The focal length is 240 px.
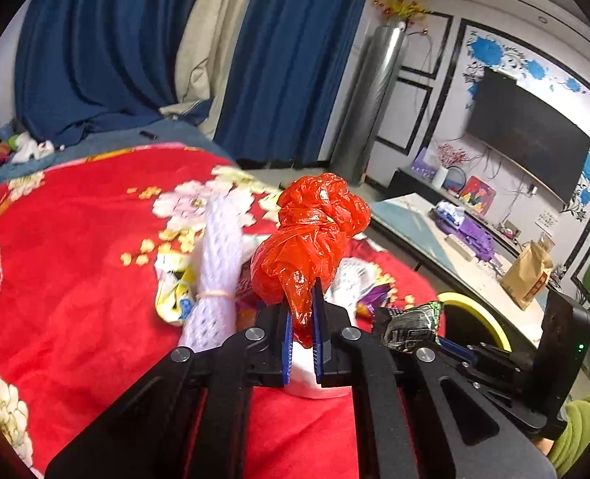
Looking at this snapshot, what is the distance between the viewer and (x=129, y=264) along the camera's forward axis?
0.733ft

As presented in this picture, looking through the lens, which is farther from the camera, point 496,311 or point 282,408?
point 496,311

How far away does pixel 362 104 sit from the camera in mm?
2022

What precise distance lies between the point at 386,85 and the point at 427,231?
1.782 metres

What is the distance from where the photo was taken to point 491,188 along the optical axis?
1.604m

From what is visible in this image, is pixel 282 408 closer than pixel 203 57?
Yes

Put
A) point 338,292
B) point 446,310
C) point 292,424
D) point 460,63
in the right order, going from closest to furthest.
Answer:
point 292,424 < point 338,292 < point 446,310 < point 460,63

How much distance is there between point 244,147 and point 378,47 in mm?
1687

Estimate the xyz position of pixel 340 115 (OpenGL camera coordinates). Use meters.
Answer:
(0.501, 1.359, -2.342)

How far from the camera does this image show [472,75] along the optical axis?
1.395m

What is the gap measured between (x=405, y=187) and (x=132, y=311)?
6.934ft

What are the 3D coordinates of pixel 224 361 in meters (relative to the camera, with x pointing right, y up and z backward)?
(-0.022, -0.038, -0.066)

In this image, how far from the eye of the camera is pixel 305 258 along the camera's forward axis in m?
0.129

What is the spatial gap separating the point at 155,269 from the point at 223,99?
1722mm

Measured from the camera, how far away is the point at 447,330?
0.492 m

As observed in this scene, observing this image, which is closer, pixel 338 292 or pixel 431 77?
pixel 338 292

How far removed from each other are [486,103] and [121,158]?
8.403 feet

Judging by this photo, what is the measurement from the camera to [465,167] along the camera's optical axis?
1.755 m

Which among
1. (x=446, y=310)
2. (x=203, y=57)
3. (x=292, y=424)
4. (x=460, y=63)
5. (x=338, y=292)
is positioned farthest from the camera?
(x=460, y=63)

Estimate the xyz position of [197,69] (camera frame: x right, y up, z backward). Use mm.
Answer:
(-622, 1059, -1127)

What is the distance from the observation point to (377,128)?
85.71 inches

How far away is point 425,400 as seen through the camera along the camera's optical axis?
5.0 centimetres

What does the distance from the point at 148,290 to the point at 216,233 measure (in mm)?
114
